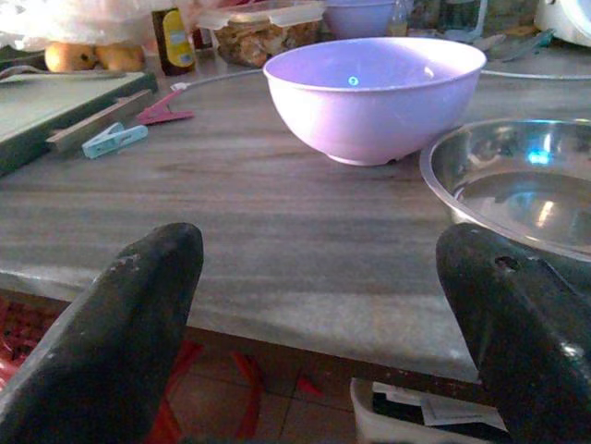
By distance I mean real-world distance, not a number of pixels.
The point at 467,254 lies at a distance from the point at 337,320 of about 3.2in.
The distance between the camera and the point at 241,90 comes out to 16.4in.
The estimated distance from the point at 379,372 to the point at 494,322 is 3.4in.
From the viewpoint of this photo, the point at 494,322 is 2.8in away.
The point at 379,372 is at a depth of 5.8in.
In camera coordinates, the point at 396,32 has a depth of 19.3in.
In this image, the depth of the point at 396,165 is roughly 9.6in.
